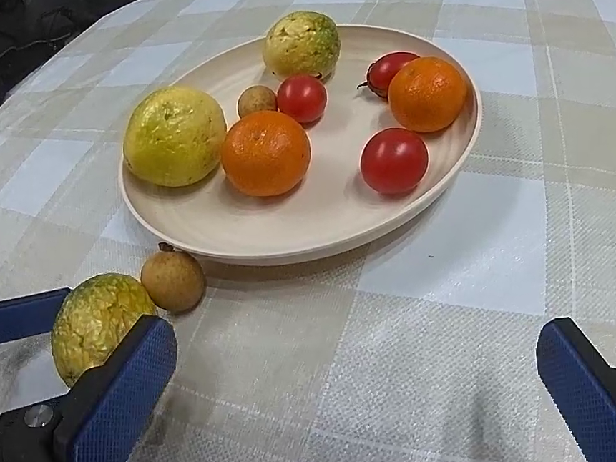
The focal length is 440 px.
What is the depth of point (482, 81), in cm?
27.2
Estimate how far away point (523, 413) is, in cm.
13.3
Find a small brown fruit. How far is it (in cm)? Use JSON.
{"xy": [171, 273], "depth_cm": 16.4}
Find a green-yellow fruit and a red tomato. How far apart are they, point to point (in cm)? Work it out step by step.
Green-yellow fruit: at (175, 134), depth ~ 19.5 cm
Red tomato: at (393, 160), depth ~ 19.0 cm
Difference across the image ~ 10.4 cm
Depth difference = 19.5 - 19.0 = 0.5 cm
Straight-line distance = sqrt(difference across the image**2 + depth difference**2) = sqrt(10.4**2 + 0.5**2) = 10.4 cm
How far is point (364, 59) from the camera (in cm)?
28.8
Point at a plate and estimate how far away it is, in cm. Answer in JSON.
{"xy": [330, 214], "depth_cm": 20.4}
